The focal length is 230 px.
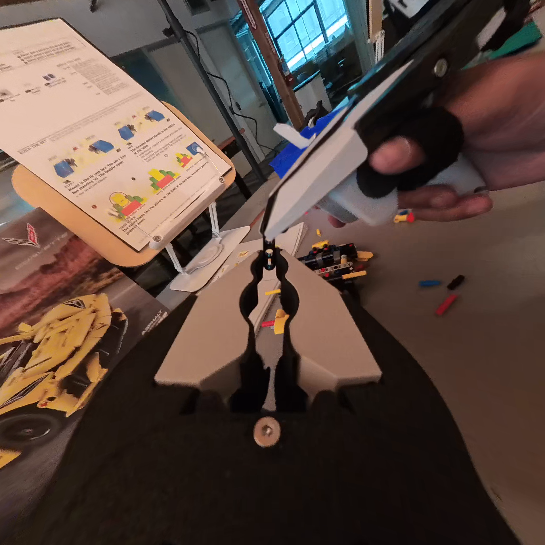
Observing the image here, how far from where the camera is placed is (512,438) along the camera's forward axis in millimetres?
131

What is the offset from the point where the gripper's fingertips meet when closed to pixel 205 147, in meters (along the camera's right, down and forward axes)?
(-0.152, -0.269, 0.365)

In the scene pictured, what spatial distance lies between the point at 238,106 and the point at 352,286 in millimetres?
5810

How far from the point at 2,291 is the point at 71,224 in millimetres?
136

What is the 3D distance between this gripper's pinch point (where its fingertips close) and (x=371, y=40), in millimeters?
1528

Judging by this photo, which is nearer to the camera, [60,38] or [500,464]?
[500,464]

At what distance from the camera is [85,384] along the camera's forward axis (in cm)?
33.0

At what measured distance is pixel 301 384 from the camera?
7.6cm

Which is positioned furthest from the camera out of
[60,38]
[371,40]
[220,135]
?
[220,135]

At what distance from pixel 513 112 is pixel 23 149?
23.14 inches

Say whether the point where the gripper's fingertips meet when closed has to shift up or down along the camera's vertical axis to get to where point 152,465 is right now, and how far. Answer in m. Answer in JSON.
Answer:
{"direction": "down", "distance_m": 0.052}

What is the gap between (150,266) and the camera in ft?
9.079

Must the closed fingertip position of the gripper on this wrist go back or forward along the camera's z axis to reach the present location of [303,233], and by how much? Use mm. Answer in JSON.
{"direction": "forward", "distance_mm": 265}

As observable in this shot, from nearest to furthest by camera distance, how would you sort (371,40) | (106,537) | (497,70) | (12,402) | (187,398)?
(106,537) → (187,398) → (497,70) → (12,402) → (371,40)

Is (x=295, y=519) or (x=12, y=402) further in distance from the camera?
(x=12, y=402)

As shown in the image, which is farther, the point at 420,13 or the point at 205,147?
the point at 205,147

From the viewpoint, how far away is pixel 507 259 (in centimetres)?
20.1

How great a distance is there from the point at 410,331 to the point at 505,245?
0.401 feet

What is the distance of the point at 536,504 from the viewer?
0.112 m

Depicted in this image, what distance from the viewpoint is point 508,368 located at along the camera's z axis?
15.2cm

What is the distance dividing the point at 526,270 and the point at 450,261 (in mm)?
52

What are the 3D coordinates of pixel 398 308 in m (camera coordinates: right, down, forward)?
(0.123, 0.035, 0.222)

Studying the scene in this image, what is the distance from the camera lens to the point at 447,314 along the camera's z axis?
0.639ft

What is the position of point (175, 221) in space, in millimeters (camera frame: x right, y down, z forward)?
(-181, -95, 425)

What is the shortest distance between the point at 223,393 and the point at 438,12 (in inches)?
7.49

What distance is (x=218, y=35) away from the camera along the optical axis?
4.463m

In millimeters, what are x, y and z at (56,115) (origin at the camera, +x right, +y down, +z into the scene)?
(-379, -277, 402)
